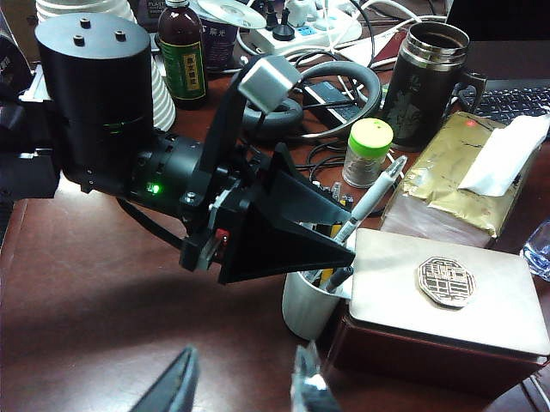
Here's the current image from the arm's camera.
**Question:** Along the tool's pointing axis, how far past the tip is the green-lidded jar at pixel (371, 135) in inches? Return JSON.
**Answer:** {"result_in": 15.0}

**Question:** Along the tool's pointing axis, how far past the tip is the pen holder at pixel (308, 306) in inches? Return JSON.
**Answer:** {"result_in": 6.7}

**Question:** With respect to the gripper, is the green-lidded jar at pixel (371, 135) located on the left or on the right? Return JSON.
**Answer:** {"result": "right"}

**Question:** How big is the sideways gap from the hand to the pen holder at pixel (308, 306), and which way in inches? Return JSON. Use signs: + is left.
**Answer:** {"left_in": -1.1}

